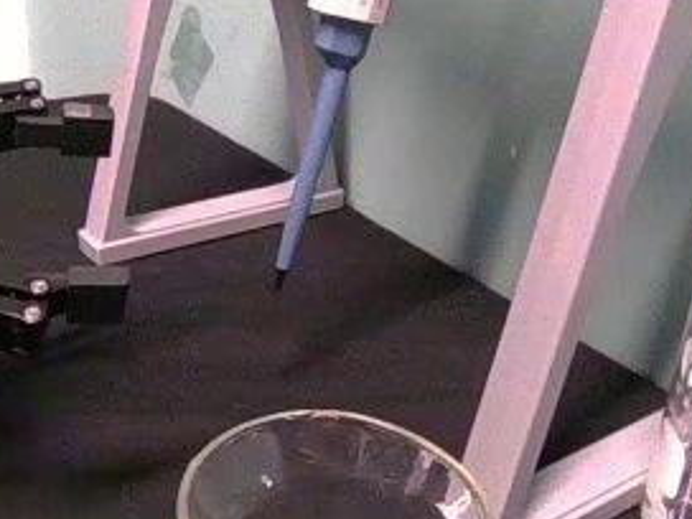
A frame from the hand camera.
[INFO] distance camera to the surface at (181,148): 70 centimetres
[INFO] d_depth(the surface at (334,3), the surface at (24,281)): 7 centimetres
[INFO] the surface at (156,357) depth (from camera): 45 centimetres
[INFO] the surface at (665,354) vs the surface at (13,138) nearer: the surface at (13,138)
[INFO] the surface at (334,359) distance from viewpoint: 46 centimetres
